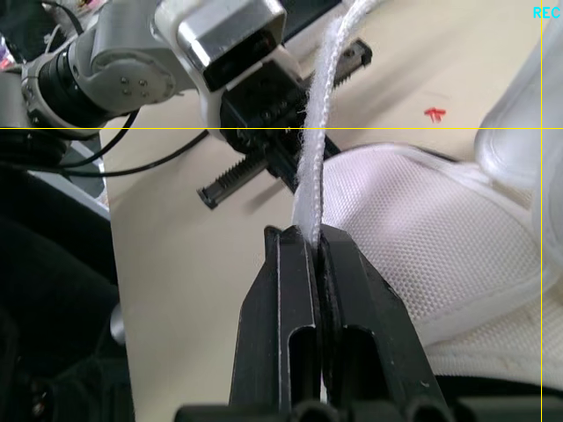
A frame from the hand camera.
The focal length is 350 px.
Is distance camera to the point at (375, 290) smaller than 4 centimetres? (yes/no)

No

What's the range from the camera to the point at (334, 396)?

It's 6.5 centimetres away.

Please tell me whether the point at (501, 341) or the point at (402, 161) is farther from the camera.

The point at (402, 161) lies farther out.

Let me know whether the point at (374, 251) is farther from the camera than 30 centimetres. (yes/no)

No

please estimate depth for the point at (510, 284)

I'd estimate 9.2 centimetres.

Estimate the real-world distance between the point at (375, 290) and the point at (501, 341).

Estimated: 5.0 centimetres.

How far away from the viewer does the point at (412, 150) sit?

The depth is 14.8 centimetres.

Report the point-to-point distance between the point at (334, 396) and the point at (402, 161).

Somewhere around 10.2 centimetres.

